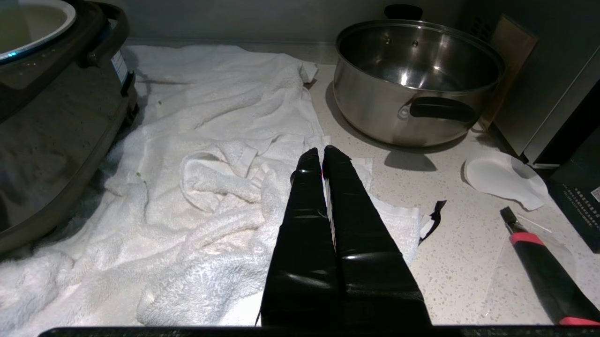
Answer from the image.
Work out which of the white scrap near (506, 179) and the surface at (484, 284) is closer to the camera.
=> Looks like the surface at (484, 284).
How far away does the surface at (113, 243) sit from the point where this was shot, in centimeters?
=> Roughly 31.6 cm from the viewpoint.
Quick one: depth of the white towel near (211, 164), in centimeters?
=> The white towel near (211, 164) sits about 39.1 cm away.
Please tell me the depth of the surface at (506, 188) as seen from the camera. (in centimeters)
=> Around 39.2 cm.
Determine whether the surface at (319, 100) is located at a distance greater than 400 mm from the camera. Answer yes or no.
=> yes
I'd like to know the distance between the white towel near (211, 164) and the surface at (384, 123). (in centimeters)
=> Approximately 23.7 cm.
